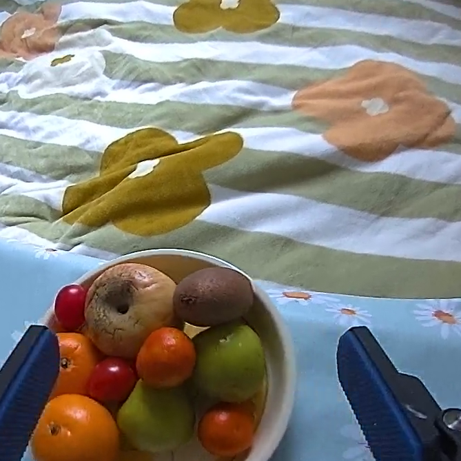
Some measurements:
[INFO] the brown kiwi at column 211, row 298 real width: 0.053 m
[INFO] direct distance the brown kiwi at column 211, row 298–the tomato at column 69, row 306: 0.112 m
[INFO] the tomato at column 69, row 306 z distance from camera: 0.303 m
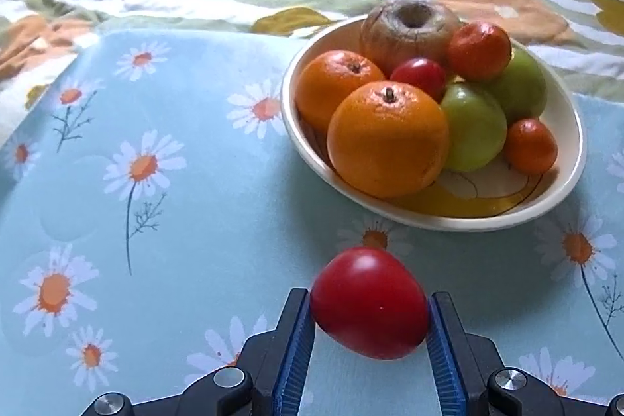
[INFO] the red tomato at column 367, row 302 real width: 0.034 m
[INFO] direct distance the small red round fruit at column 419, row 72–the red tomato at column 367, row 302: 0.155 m
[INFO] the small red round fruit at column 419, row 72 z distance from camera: 0.220 m
